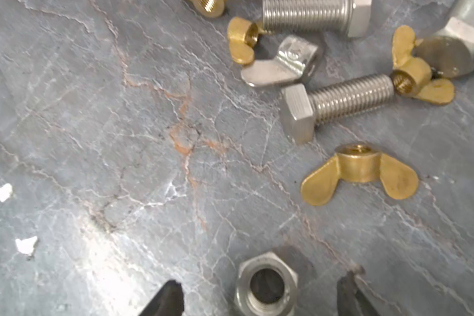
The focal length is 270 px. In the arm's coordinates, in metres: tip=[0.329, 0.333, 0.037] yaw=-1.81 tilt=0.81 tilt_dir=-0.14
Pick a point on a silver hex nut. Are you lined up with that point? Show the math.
Silver hex nut: at (267, 295)
Going straight down, the gripper lands at: (257, 286)
Error right in the picture ≈ 0.004 m
Error up in the picture ≈ -0.003 m
Picture right, in the arm's axes = (cos(yaw), sin(yaw)) = (cos(-1.81), sin(-1.81)) = (-0.237, -0.972)
Picture up, in the arm's axes = (-sin(yaw), cos(yaw)) = (0.972, -0.237)
Move = error right × picture right + error up × picture up = 0.004 × (-0.237, -0.972) + (-0.003) × (0.972, -0.237) = (-0.004, -0.003) m
New position = tip + move = (0.329, 0.333) + (-0.004, -0.003) = (0.325, 0.330) m
Length of the move = √((-0.004)² + (-0.003)²) = 0.005 m
Lined up (within 0.02 m)? 0.005 < 0.02, so yes
